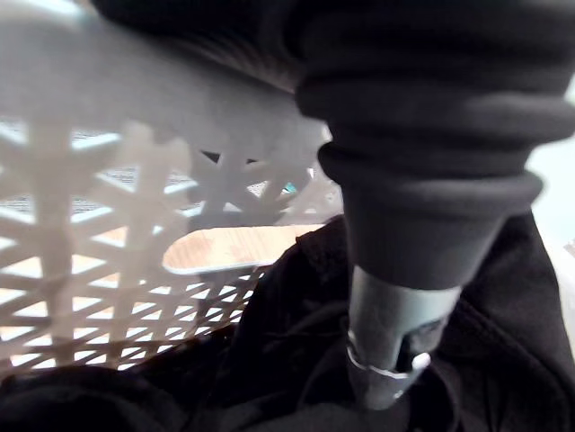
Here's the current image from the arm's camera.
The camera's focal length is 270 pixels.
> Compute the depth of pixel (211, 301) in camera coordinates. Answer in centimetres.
around 15.4 centimetres
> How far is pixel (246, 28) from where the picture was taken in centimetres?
around 5.3 centimetres
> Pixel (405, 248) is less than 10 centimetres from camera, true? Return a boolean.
true
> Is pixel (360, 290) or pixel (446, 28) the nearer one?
pixel (446, 28)
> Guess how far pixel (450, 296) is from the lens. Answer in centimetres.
around 6.7 centimetres
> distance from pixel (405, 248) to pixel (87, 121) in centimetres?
around 8.0 centimetres
